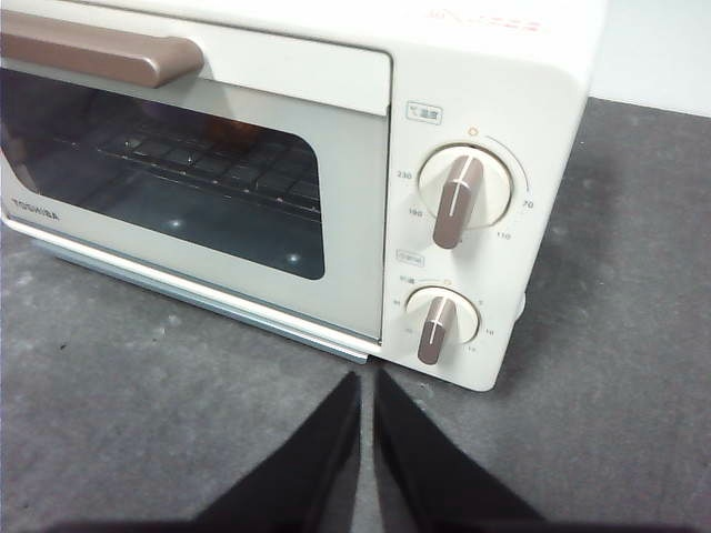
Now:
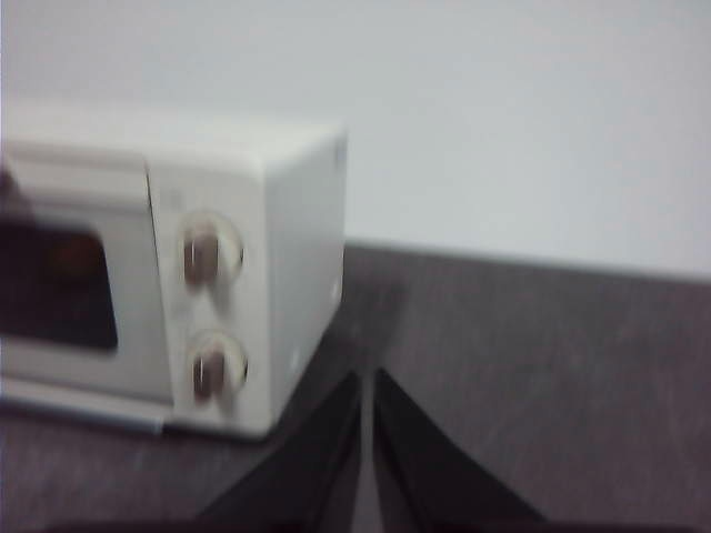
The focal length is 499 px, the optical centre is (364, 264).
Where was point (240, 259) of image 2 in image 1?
[509, 199]
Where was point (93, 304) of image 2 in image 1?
[296, 223]
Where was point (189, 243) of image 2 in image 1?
[453, 185]
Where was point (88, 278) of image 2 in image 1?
[291, 193]
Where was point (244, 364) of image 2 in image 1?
[481, 321]
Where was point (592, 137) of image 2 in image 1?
out of view
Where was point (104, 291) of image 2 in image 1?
[311, 211]
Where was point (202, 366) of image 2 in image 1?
[436, 327]
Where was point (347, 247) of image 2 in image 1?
hidden
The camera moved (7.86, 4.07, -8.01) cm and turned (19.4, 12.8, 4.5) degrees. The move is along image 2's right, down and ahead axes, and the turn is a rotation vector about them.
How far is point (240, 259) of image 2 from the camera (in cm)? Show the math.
Match in image 1: (509, 199)
Lens distortion: small
Without the rotation = (509, 199) rotated by (-19.4, -12.8, -4.5) degrees = (395, 363)
Disparity in x = 395 - 240 = 155 px
Pixels from centre = 395 - 364 = 31 px
Depth = (focal length · move right - pixels from centre · move ahead) / disparity = (499 · 7.86 - 31 · (-8.01)) / 155 = (3922.14 - (-248.31)) / 155 = 4170.45 / 155 = 26.9 cm
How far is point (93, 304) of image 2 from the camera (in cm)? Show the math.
Match in image 1: (296, 223)
Lens distortion: small
Without the rotation = (296, 223) rotated by (-19.4, -12.8, -4.5) degrees = (175, 409)
Disparity in y = 409 - 304 = 105 px
Pixels from centre = 409 - 264 = 145 px
Depth = (focal length · move down - pixels from centre · move ahead) / disparity = (499 · 4.07 - 145 · (-8.01)) / 105 = (2030.93 - (-1161.45)) / 105 = 3192.38 / 105 = 30.4 cm
